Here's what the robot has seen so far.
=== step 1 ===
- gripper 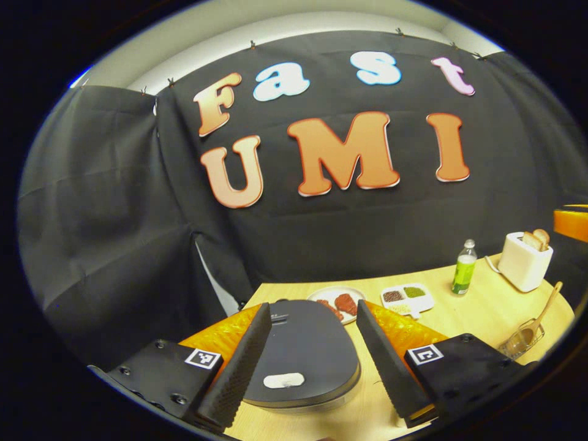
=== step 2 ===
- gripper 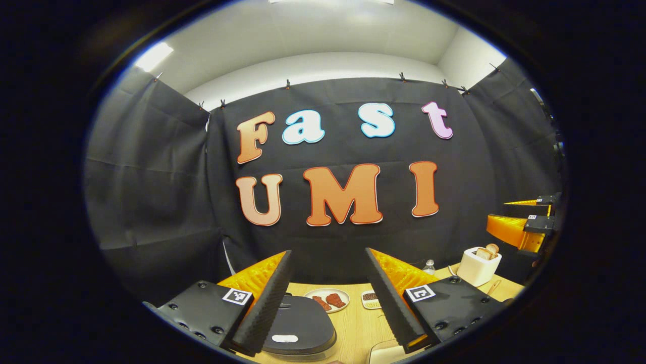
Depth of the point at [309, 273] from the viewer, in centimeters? 72.5cm.
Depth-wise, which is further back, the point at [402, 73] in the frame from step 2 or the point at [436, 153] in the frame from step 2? The point at [402, 73] in the frame from step 2.
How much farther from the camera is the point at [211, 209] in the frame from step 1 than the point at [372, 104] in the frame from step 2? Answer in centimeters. 21.7cm.
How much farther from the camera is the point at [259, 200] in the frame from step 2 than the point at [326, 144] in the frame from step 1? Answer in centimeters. 21.8cm.
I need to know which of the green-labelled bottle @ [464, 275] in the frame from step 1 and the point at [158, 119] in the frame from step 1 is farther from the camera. The point at [158, 119] in the frame from step 1.
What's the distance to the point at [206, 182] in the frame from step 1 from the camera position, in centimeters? 89.5cm.
